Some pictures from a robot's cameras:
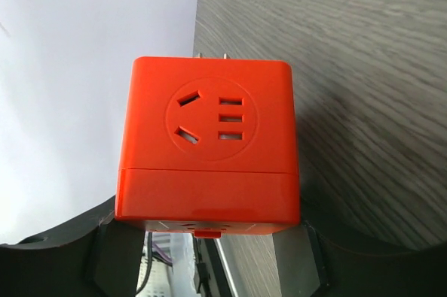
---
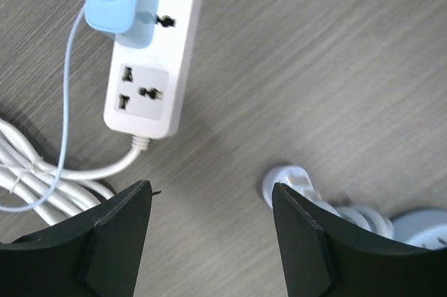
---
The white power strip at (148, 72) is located 102 mm from the end effector's fingertips.
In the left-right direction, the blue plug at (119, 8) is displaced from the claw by 49 mm left.
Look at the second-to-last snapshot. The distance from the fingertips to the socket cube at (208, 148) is 57 mm.
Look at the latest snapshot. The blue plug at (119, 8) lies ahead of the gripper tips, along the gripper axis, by 79 mm.
